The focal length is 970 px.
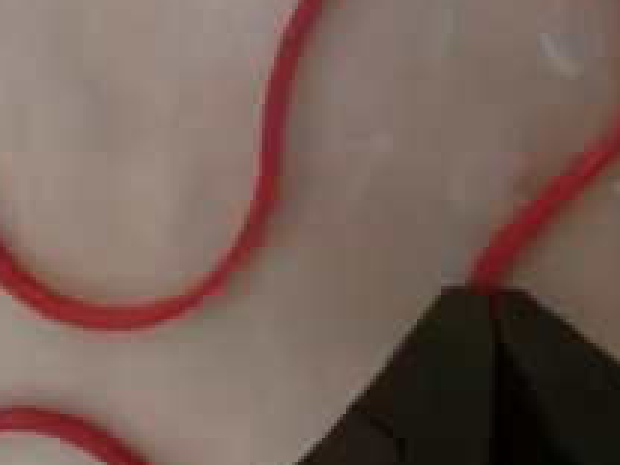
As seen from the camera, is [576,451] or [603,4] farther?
[603,4]

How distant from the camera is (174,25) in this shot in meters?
0.104

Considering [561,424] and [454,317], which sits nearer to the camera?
[561,424]

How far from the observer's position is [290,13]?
0.333 feet

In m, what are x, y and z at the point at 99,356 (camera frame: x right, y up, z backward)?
(-0.024, -0.014, -0.113)

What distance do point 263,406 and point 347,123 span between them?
3.4 cm

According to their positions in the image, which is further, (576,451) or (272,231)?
(272,231)

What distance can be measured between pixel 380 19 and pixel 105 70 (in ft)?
0.099

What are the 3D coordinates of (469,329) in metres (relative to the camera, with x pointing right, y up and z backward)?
(0.015, -0.009, -0.092)

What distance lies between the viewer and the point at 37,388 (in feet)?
0.378

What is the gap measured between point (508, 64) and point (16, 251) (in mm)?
58

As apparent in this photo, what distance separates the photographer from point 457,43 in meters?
0.099

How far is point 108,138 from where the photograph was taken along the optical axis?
10.7 centimetres

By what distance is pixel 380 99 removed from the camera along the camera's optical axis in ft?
0.335

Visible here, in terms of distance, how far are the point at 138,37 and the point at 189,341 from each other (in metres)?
0.034

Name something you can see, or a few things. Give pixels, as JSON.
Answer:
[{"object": "red rubber band", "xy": [126, 317]}]

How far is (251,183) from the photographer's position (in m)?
0.106

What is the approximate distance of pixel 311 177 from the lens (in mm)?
105
